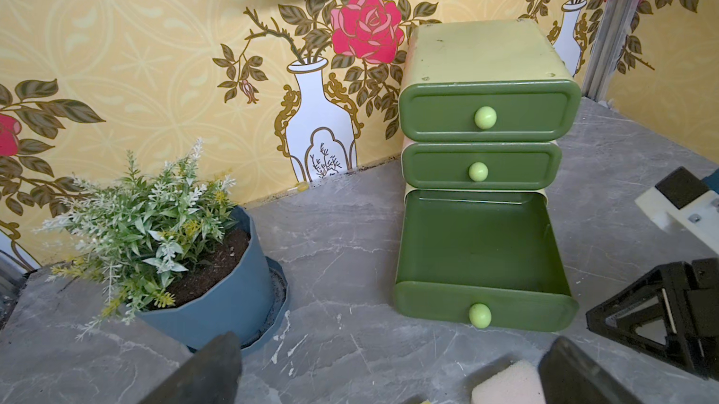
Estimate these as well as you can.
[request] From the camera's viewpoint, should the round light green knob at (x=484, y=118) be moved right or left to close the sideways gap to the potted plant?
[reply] left
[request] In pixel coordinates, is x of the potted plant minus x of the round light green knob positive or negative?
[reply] negative
